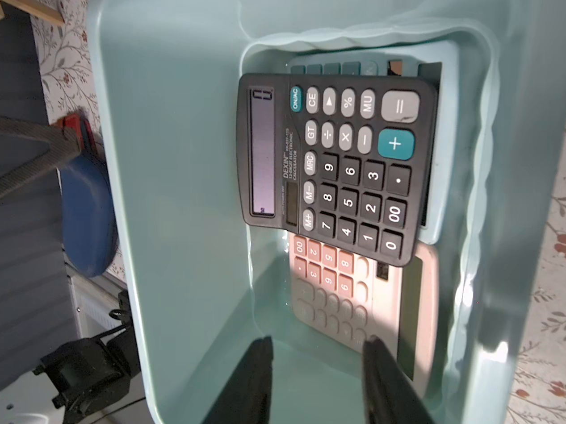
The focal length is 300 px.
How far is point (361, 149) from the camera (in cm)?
20.4
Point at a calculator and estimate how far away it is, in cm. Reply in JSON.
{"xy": [334, 136], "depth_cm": 21.1}
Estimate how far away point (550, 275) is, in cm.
21.0
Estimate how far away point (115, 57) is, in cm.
16.8
